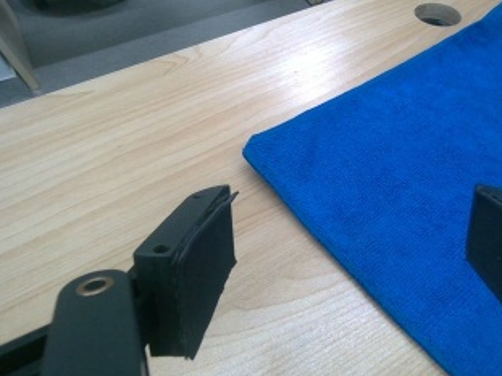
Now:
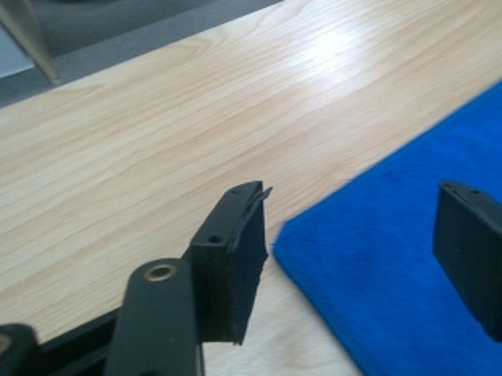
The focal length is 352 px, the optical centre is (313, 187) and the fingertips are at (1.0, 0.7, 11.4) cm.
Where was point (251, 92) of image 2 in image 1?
[221, 100]
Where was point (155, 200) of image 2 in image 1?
[134, 185]
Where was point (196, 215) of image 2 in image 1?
[168, 197]
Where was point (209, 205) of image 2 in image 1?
[179, 189]
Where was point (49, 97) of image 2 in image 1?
[43, 100]
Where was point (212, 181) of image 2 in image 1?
[183, 171]
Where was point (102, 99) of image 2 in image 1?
[91, 102]
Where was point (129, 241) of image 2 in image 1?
[112, 216]
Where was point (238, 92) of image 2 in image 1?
[210, 100]
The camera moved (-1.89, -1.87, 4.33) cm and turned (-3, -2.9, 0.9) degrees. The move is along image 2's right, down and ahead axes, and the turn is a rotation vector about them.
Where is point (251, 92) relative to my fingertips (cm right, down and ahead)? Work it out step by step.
Match in image 1: (221, 100)
Lens distortion: small
Corrected for the turn = (221, 100) rotated by (3, 2.9, -0.9) degrees = (237, 83)
Shift in x = 237 - 251 = -14 px
Pixels from centre = 237 - 313 = -76 px
Depth = (focal length × move right - pixels from centre × move ahead) / shift = (352 × (-1.89) - (-76) × 4.33) / (-14) = (-665.28 - (-329.08)) / (-14) = -336.2 / (-14) = 24.0 cm
Right of the camera = (x - centre x) × depth / focal length = (251 - 313) × 24.0 / 352 = -4.2 cm
Down from the camera = (y - centre y) × depth / focal length = (92 - 187) × 24.0 / 352 = -6.5 cm
Offset = (right, down, depth) - fingertips = (-4.2, -6.5, 24.0) - (1.0, 0.7, 11.4) = (-5.2, -7.2, 12.6) cm
Between the fingers? no
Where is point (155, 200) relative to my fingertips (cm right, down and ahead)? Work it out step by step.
Match in image 1: (134, 185)
Lens distortion: small
Corrected for the turn = (134, 185) rotated by (3, 2.9, -0.9) degrees = (155, 169)
Shift in y = 169 - 200 = -31 px
Pixels from centre = 169 - 187 = -18 px
Depth = (focal length × move down - pixels from centre × move ahead) / shift = (352 × (-1.87) - (-18) × 4.33) / (-31) = (-658.24 - (-77.94)) / (-31) = -580.3 / (-31) = 18.7 cm
Right of the camera = (x - centre x) × depth / focal length = (155 - 313) × 18.7 / 352 = -8.4 cm
Down from the camera = (y - centre y) × depth / focal length = (200 - 187) × 18.7 / 352 = 0.7 cm
Offset = (right, down, depth) - fingertips = (-8.4, 0.7, 18.7) - (1.0, 0.7, 11.4) = (-9.4, 0.0, 7.3) cm
Between the fingers? no
